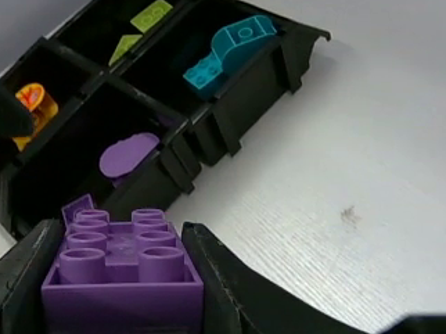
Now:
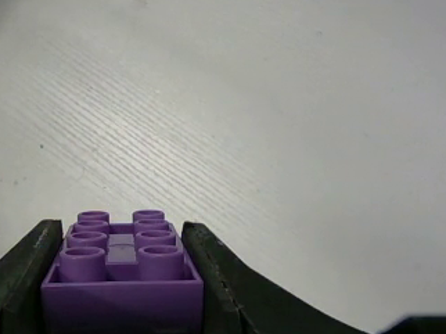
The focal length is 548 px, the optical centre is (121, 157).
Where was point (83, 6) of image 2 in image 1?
[292, 219]
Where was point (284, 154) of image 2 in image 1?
out of view
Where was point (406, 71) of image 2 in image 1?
out of view
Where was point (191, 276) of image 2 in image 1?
on the gripper
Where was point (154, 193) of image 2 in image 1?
out of view
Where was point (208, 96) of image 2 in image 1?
out of view
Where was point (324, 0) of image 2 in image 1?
out of view
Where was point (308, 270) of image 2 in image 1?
out of view
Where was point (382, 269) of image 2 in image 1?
out of view
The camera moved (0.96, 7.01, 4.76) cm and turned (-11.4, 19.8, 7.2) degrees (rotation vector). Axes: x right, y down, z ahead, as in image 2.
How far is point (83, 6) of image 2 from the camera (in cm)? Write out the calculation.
Same point in image 1: (292, 219)
Lens distortion: small
With the camera's turn undone = (292, 219) rotated by (11.4, -19.8, -7.2) degrees = (97, 99)
Parallax in y = 99 - 6 = 93 px
Pixels from centre = 99 - 157 = -58 px
Depth = (focal length * move down - pixels from centre * move ahead) / parallax = (548 * 7.01 - (-58) * 4.76) / 93 = (3841.48 - (-276.08)) / 93 = 4117.56 / 93 = 44.3 cm
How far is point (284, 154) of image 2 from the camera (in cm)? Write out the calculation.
Same point in image 1: out of view, so can't triangulate
Estimated depth ~ 36.6 cm
